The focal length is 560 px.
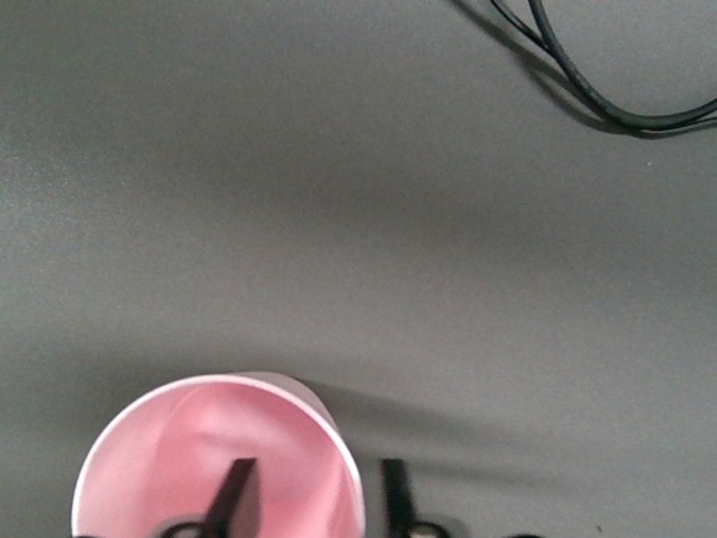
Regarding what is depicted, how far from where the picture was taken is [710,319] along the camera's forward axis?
23.3 centimetres

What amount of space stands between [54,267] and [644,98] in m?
0.253

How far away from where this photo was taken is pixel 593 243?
23.3 cm

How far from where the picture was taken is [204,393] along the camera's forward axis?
0.677 ft

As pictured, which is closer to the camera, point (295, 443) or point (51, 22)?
point (295, 443)

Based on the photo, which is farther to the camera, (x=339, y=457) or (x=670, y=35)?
(x=670, y=35)

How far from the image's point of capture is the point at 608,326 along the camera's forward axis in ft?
0.757

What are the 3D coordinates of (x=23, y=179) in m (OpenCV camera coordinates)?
(-0.137, -0.037, 0.226)

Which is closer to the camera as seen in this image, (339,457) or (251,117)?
(339,457)

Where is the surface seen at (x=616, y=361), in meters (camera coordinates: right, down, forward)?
(0.106, 0.038, 0.230)

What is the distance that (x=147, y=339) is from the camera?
0.223 metres

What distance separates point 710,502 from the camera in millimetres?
227

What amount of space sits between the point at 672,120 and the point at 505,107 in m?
0.069

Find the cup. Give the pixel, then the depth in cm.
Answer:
(166,460), 17.9 cm

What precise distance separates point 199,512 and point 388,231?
0.127 meters

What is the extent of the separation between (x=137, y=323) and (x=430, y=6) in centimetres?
17.8

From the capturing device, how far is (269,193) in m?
0.229

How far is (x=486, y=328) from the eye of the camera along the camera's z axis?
22.9 cm
